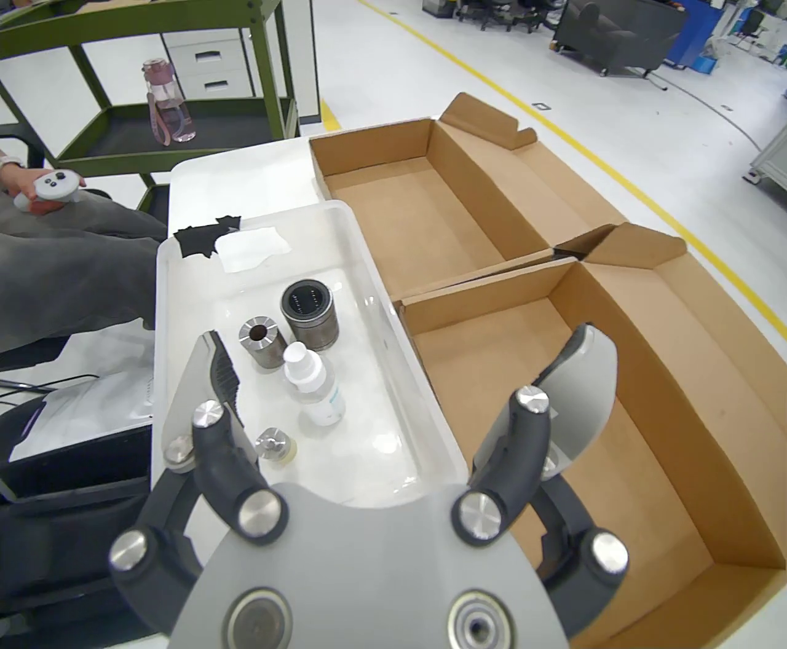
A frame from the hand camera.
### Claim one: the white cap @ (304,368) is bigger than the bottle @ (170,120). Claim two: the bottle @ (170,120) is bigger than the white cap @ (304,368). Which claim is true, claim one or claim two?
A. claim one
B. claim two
B. claim two

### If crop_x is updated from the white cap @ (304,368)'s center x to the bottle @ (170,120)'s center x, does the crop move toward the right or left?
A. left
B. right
A. left

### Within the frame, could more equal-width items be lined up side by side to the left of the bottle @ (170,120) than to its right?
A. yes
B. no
B. no

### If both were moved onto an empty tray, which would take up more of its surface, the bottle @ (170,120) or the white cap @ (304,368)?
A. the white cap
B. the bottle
B. the bottle

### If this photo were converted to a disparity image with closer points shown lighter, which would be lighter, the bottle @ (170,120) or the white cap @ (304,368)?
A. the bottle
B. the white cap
B. the white cap

